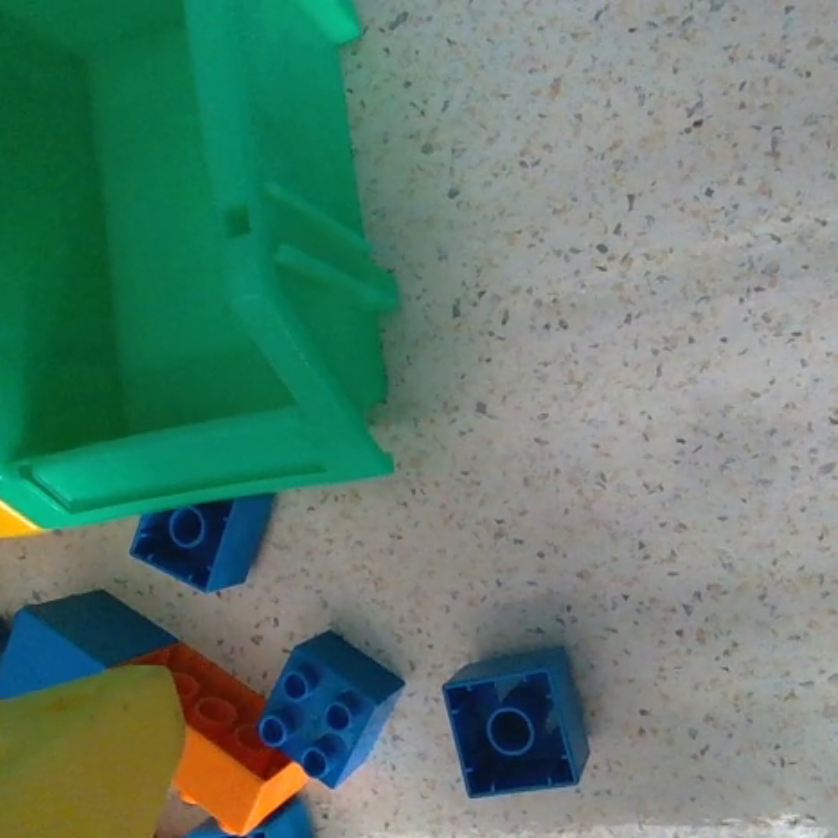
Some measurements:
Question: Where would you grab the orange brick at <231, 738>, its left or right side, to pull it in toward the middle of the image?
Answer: right

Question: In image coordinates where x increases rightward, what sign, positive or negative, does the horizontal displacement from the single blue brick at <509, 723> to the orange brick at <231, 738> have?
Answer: negative

